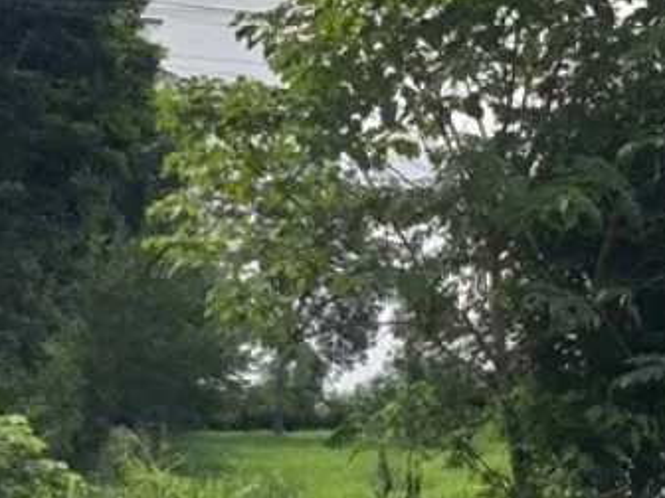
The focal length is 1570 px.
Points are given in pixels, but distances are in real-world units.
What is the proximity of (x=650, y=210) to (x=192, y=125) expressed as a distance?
2.87 meters

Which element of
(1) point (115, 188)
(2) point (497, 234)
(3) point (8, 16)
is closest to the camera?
(2) point (497, 234)

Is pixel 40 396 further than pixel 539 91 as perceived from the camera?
Yes

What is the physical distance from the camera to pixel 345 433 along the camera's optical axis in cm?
978

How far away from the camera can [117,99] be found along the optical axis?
70.7ft

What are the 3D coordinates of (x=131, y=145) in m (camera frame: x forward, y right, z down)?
(22.39, -2.86, -1.48)

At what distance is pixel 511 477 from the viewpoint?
31.6ft

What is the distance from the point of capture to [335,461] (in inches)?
423

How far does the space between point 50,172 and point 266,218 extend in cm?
1204

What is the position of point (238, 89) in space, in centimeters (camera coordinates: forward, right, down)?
(976, -58, -99)

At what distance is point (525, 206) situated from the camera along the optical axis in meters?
8.53

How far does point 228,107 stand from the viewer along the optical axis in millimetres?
9707

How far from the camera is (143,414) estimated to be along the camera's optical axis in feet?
86.3

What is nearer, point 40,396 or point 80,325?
point 40,396

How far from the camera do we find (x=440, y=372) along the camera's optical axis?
31.5 ft

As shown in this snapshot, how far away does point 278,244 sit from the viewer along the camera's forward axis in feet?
31.7

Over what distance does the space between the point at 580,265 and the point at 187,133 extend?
2592 millimetres

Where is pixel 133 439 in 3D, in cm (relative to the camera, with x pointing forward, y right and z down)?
(1108, -141, 135)

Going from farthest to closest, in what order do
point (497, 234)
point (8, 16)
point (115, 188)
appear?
point (115, 188) → point (8, 16) → point (497, 234)

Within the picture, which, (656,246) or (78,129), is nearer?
(656,246)

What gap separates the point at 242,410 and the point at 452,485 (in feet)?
39.7

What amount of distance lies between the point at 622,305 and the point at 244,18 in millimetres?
2940

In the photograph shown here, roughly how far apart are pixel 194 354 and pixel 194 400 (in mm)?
776
